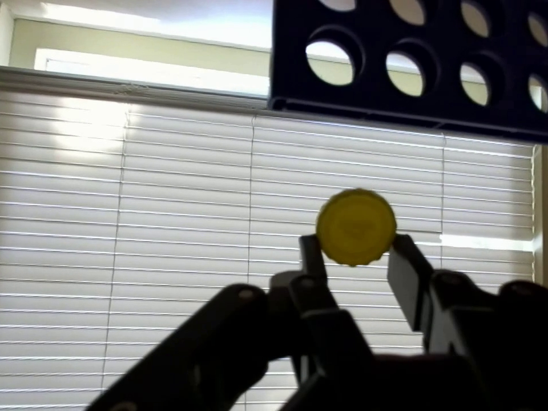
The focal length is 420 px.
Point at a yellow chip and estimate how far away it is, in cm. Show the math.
Pixel: (356, 227)
Opposite edges: (319, 241), (393, 213)
Apparent size = √((393 - 319)² + (241 - 213)²) = 79 px
Actual size ≈ 3.0 cm
Distance from the camera = focal length · actual size / apparent size = 420 · 3.0 / 79 = 15.9 cm
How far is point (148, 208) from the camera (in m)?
0.62
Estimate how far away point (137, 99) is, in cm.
62.4
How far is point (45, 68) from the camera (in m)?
0.64
